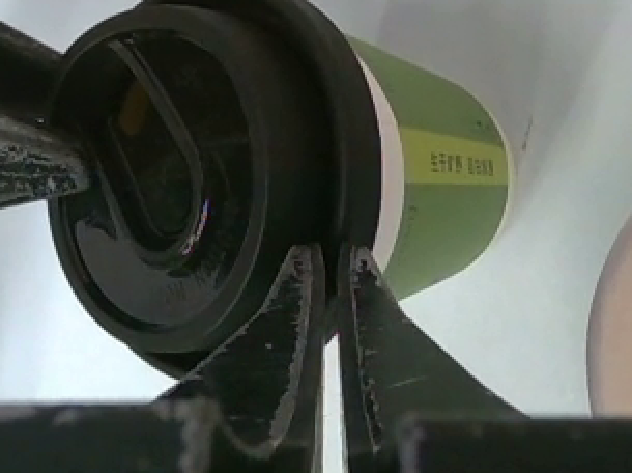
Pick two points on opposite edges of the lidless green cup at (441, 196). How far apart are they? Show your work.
Actual size ≈ 5.6 cm
Edges: (428, 71), (450, 277)
Size in pixels = √((450 - 428)² + (277 - 71)²) = 207 px
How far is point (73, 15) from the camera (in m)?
0.350
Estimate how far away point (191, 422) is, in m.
0.035
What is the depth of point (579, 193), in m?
0.232
